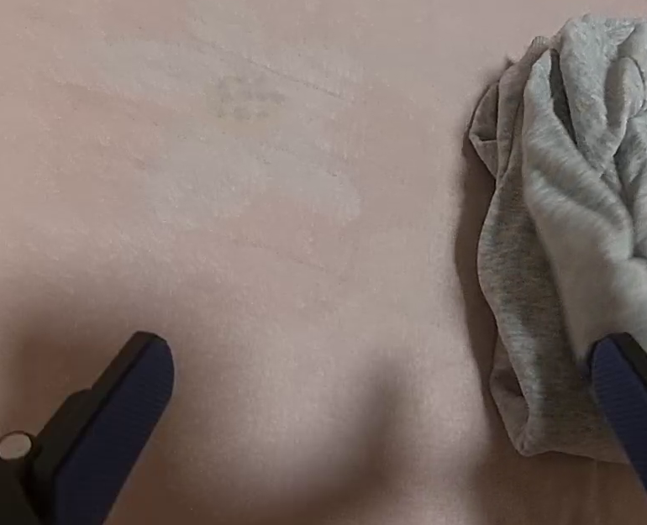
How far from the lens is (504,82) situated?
23.8 cm

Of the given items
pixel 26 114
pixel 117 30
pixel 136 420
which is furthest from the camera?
pixel 117 30

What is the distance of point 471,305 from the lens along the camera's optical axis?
0.22m

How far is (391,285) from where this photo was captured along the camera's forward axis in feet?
0.69

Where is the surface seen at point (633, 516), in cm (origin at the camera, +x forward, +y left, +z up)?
(20.7, -15.1, -13.8)

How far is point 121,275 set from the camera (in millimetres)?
183

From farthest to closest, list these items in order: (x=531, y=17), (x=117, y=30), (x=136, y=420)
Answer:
1. (x=531, y=17)
2. (x=117, y=30)
3. (x=136, y=420)

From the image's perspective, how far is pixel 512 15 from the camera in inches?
12.06

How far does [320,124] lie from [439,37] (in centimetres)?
10.5

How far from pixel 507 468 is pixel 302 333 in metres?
0.11

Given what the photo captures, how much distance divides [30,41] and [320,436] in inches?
8.41

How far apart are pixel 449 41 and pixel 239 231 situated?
6.83 inches

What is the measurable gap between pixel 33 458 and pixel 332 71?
0.716ft

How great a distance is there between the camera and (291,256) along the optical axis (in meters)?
0.21

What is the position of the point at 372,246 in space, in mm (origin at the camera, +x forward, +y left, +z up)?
(215, -20, 7)

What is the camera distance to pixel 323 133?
229 mm

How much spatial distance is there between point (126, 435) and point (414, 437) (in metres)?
0.13

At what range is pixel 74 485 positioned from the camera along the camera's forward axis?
0.07m

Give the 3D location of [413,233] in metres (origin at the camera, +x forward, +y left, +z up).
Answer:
(0.221, -0.039, 0.012)

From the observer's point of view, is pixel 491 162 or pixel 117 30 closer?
pixel 117 30

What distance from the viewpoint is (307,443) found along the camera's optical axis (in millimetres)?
184

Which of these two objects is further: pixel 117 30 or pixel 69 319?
pixel 117 30
